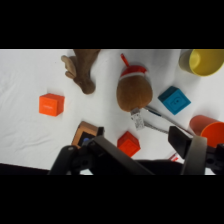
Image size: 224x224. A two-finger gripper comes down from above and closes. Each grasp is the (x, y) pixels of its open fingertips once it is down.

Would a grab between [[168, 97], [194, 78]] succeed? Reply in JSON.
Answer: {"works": false, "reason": "finger_hits_object"}

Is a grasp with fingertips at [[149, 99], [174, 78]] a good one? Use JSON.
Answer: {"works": false, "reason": "misses"}

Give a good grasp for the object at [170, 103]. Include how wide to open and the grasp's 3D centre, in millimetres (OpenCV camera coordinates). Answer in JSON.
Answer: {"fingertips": [[171, 114], [175, 85]], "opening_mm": 89, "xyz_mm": [181, -39, 359]}

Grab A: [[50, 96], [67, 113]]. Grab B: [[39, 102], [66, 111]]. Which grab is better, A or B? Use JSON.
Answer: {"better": "B", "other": "finger_hits_object"}

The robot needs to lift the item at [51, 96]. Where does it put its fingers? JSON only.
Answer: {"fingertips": [[57, 94], [61, 115]]}

